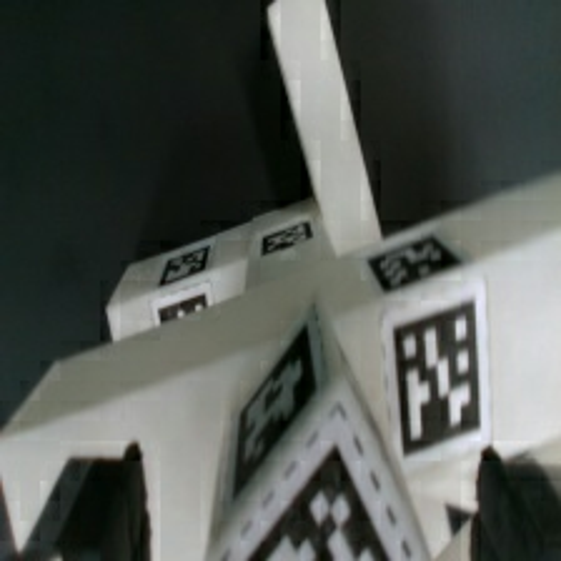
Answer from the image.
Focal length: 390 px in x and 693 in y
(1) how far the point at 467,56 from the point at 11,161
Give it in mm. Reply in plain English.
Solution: The 3D distance between the point at 467,56 and the point at 11,161 comes to 213 mm.
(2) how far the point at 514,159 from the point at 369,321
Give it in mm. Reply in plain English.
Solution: The 3D distance between the point at 514,159 and the point at 369,321 comes to 137 mm.
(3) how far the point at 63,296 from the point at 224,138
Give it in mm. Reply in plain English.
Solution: The 3D distance between the point at 63,296 and the point at 224,138 comes to 90 mm.
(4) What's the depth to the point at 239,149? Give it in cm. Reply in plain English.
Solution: From where the picture was taken, the point at 239,149 is about 18.6 cm away.
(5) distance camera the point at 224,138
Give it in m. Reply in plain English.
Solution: The estimated depth of the point at 224,138 from the camera is 0.185 m.
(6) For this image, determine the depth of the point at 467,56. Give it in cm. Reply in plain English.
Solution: Along the camera's viewing axis, the point at 467,56 is 18.4 cm out.
